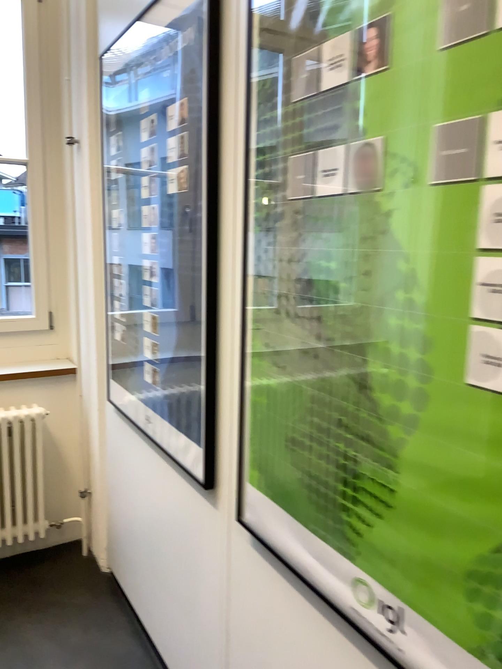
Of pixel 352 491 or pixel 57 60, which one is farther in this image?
pixel 57 60

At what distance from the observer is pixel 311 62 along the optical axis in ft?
3.12

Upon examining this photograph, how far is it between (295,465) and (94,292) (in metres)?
1.34

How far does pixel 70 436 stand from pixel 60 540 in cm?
51

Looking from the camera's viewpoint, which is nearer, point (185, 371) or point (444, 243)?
point (444, 243)

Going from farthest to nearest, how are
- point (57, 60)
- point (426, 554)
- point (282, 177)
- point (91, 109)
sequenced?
point (57, 60) > point (91, 109) > point (282, 177) > point (426, 554)

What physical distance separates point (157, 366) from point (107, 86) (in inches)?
39.4

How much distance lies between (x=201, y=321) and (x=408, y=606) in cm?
81

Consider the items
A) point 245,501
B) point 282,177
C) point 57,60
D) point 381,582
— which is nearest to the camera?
point 381,582

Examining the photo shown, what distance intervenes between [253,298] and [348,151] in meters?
0.37

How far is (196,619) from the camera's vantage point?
5.35 feet

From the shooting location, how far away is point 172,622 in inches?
70.5

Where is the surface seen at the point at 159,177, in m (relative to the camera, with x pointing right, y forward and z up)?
(-0.26, 1.60, 0.43)

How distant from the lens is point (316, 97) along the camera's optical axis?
944 mm

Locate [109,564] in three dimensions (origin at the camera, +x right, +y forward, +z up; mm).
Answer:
(-623, 2471, -1055)

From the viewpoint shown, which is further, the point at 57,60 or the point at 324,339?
the point at 57,60

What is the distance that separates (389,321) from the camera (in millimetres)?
819

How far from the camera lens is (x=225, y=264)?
1.31m

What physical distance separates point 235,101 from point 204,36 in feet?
0.79

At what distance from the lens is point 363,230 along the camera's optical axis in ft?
2.83

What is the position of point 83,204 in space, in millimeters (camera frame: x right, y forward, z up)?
(-630, 2109, 468)

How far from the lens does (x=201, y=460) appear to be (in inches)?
58.6

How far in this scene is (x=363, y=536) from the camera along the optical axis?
0.90 meters
